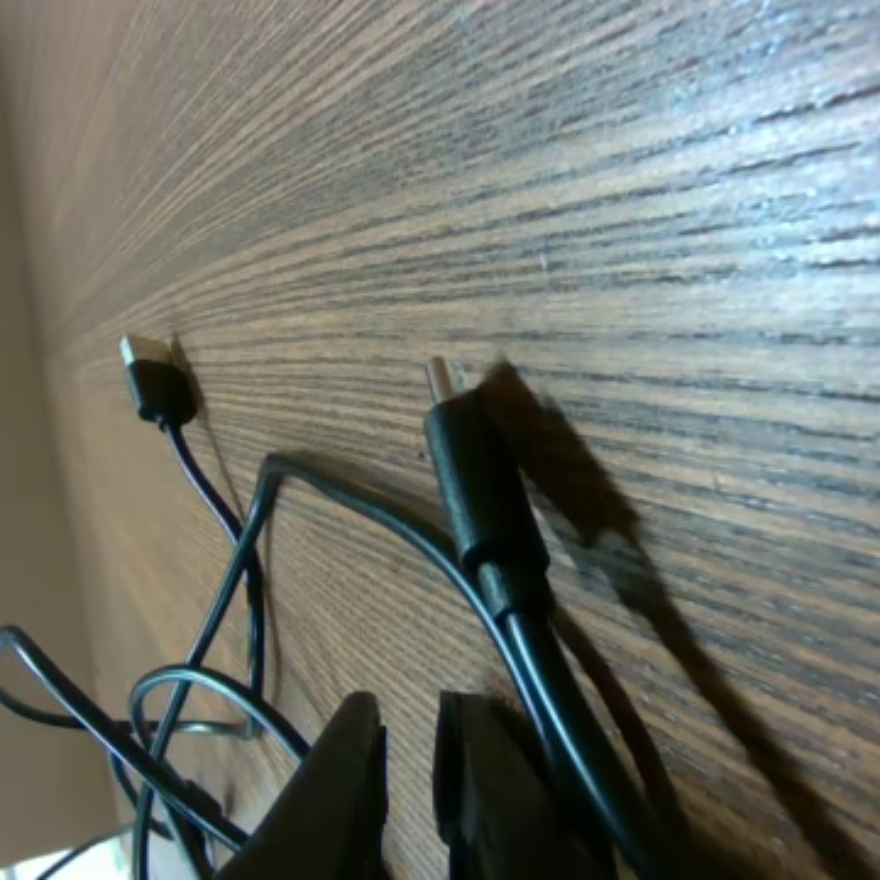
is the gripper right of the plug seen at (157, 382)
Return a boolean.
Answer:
True
